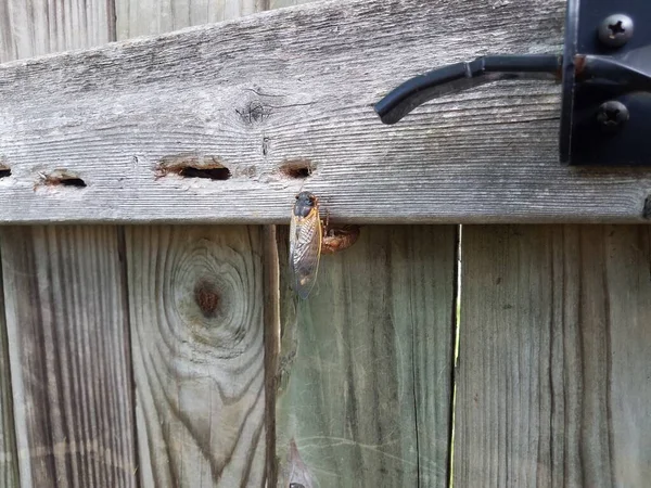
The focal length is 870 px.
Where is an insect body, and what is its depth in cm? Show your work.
Pixel: (305, 243)
Edge pixels: (304, 298), (307, 192)
Size in the image = √((307 - 304)² + (298 - 192)²) = 106 px
Actual size ≈ 4.8 cm
Depth = focal length × actual size / size in the image = 870 × 4.8 / 106 = 39.4 cm
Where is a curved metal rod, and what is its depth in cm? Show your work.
Pixel: (466, 80)
Edge pixels: (374, 106), (561, 56)
Size in the image = √((561 - 374)² + (106 - 56)²) = 194 px
Actual size ≈ 7.1 cm
Depth = focal length × actual size / size in the image = 870 × 7.1 / 194 = 31.8 cm
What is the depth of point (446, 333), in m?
0.401
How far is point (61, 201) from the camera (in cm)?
44.1
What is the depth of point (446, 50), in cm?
35.1
